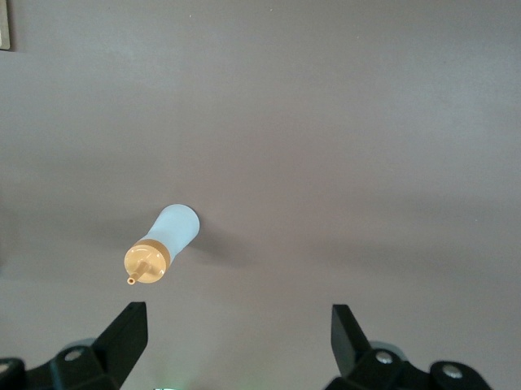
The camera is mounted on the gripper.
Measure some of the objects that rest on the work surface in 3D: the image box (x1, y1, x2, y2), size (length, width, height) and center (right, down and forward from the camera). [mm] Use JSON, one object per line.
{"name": "white squeeze bottle", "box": [125, 204, 199, 284], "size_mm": [56, 56, 175], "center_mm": [-132, 62, 454]}

